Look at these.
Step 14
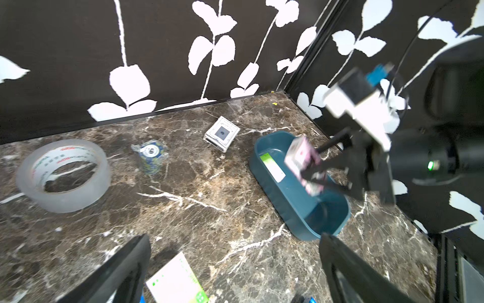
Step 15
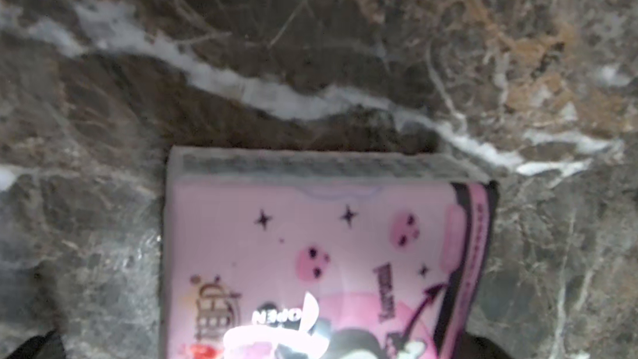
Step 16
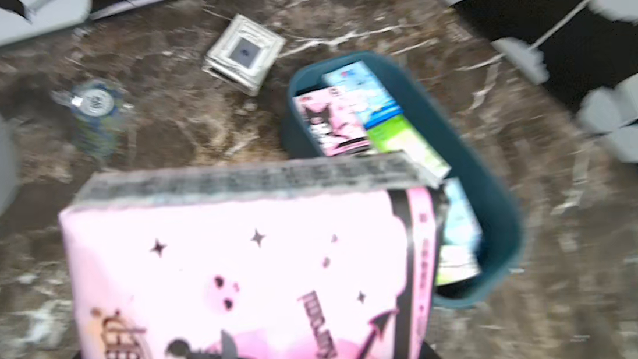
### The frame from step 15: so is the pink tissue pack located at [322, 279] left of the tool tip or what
No

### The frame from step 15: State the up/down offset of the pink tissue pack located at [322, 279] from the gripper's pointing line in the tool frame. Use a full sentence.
To bring the jaws onto the pink tissue pack located at [322, 279] vertically in the wrist view, the gripper should travel 0.028 m up.

